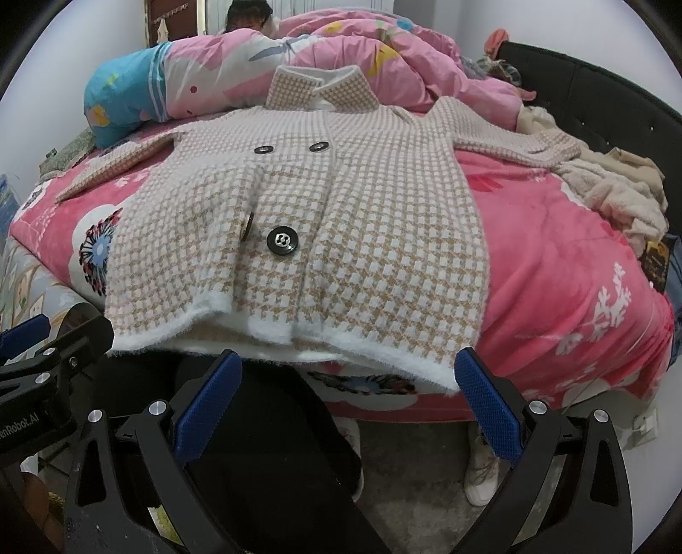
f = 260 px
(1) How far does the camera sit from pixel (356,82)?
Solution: 17.1 in
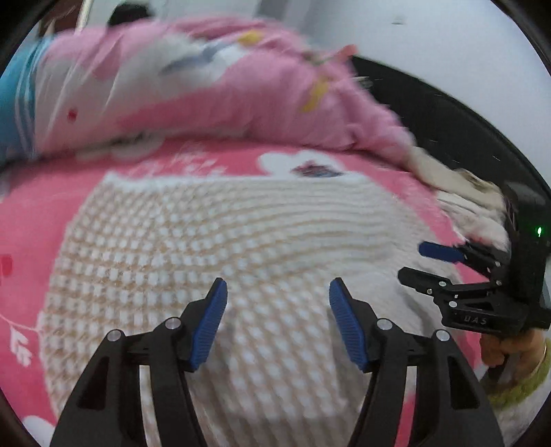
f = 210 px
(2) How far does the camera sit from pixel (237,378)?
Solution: 3.9 in
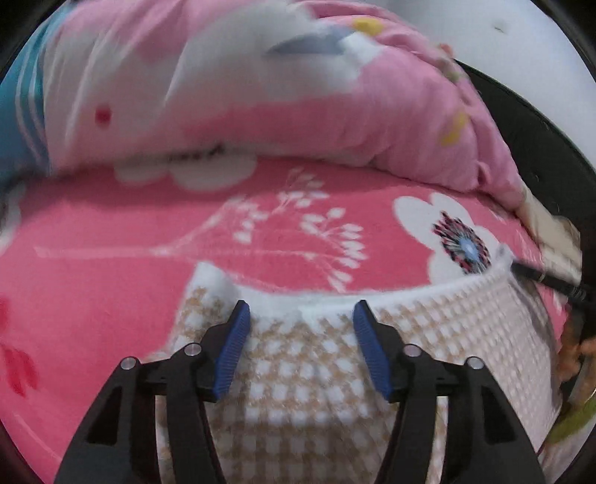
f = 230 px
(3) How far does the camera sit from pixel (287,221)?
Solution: 8.8 in
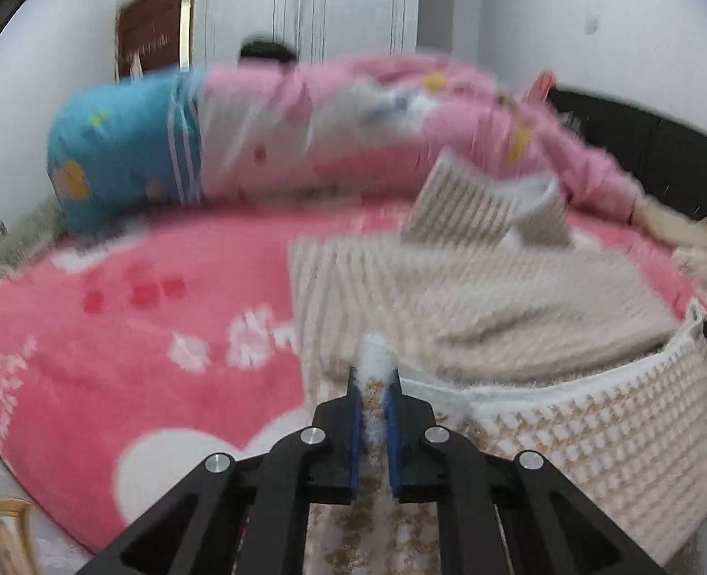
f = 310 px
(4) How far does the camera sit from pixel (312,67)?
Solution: 16.8 in
